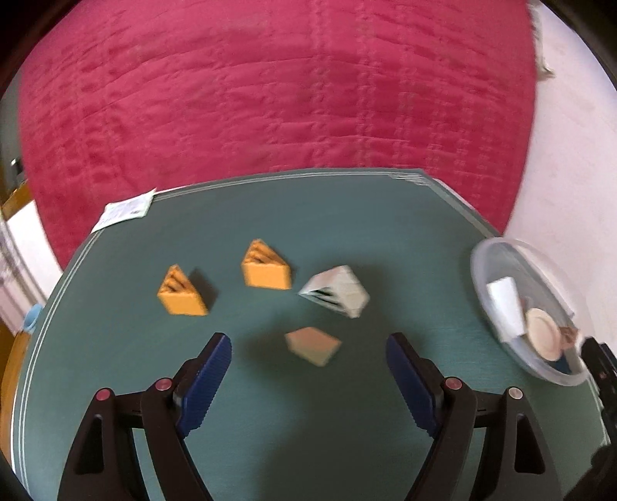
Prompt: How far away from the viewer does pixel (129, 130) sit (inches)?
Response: Roughly 13.6 in from the viewpoint.

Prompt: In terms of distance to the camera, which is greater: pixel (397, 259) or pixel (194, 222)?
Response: My answer is pixel (194, 222).

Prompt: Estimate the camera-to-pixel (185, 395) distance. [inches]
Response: Close to 2.5 in.

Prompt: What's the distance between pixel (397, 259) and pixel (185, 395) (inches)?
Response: 10.2 in or so.

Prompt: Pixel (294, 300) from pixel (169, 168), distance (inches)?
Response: It comes to 17.4 in.

